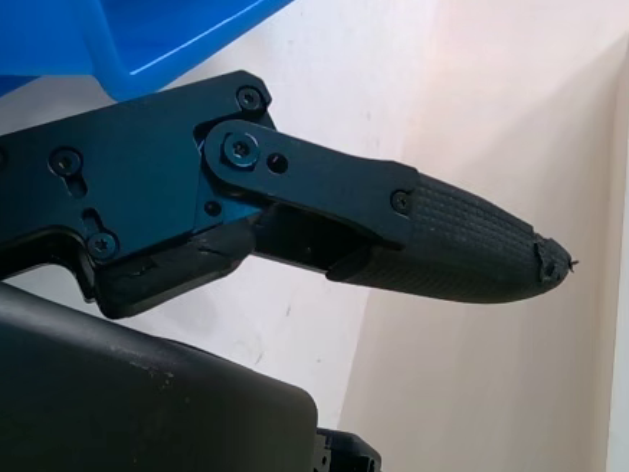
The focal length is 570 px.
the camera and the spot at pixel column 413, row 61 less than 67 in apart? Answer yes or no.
Yes.

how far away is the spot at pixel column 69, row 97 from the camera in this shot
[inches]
8.8

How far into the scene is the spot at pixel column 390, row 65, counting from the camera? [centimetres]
64.7

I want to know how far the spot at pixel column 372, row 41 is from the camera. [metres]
0.579

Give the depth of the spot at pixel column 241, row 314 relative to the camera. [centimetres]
38.2

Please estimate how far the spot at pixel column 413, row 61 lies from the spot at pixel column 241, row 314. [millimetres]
478

